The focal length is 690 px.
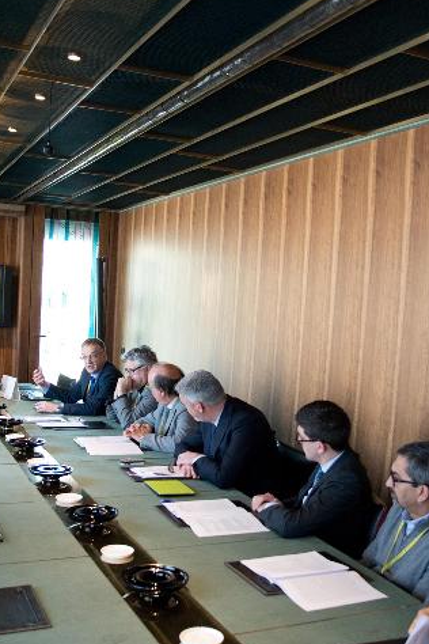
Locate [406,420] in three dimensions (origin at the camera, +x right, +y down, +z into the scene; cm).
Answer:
(106, 54, 376)

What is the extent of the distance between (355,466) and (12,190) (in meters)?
5.93

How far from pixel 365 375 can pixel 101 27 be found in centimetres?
238

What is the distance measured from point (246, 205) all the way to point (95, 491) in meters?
3.17

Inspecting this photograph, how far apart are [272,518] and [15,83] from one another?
2.72 meters

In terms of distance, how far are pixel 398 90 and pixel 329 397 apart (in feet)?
6.46

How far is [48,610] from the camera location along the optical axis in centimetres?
190

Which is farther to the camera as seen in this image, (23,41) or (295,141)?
(295,141)

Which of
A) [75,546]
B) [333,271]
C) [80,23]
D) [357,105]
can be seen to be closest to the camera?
[75,546]

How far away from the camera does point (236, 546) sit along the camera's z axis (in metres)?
2.52

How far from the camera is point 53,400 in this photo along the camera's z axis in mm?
6195

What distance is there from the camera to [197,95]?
356cm

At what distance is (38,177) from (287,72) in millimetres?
4148

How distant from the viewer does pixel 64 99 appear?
13.6ft

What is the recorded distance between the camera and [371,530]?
2.98 m

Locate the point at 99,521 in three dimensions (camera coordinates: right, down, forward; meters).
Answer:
(-0.43, 0.75, 2.59)

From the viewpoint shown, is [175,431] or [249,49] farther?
[175,431]

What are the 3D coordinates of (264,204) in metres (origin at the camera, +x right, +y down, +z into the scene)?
(0.39, -0.91, 5.42)

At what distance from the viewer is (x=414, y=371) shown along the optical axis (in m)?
3.73

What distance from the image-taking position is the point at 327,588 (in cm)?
212

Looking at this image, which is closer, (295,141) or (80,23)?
(80,23)

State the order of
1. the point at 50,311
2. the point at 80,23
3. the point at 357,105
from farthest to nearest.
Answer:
the point at 50,311
the point at 357,105
the point at 80,23

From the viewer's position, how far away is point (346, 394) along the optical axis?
4316 mm
